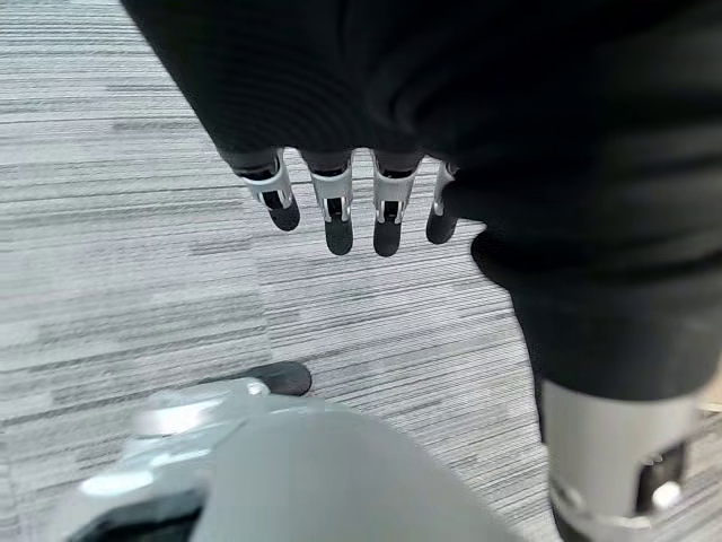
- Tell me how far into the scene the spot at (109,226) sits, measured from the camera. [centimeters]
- 51 cm or so.
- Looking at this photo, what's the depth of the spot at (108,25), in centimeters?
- About 55 cm.
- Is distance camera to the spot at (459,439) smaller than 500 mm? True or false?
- False
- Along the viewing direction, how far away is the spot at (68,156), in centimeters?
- 50 cm.
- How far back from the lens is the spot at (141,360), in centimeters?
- 50 cm.
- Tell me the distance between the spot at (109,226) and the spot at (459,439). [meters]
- Best guess: 0.66 m.
